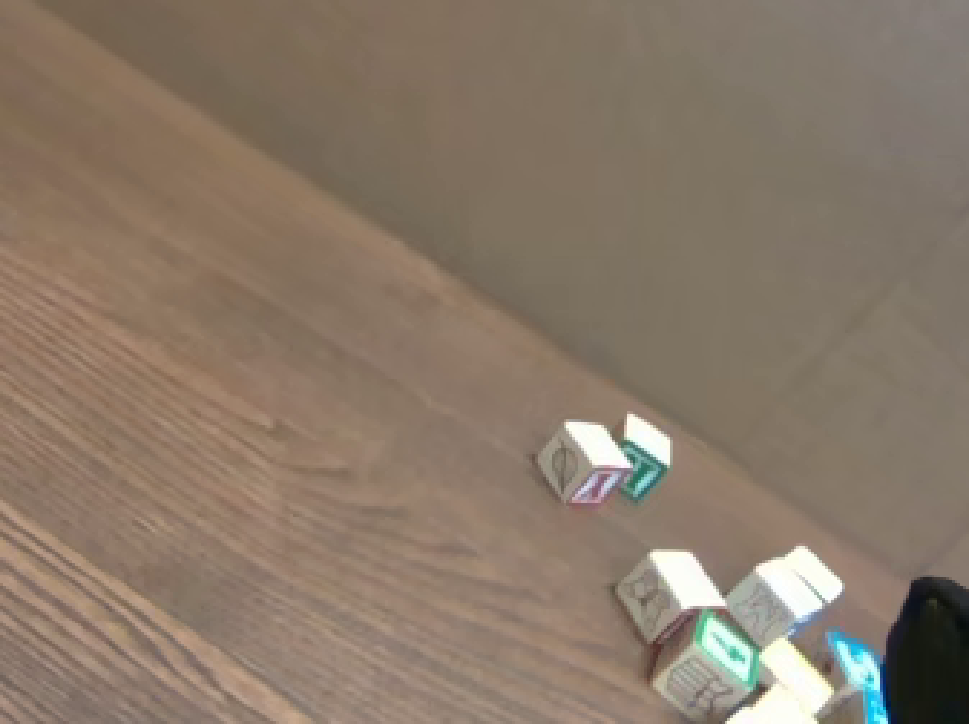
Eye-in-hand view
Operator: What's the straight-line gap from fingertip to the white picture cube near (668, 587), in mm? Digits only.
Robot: 352
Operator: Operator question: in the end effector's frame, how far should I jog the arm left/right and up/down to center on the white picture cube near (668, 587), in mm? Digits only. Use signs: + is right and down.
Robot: [124, 222]
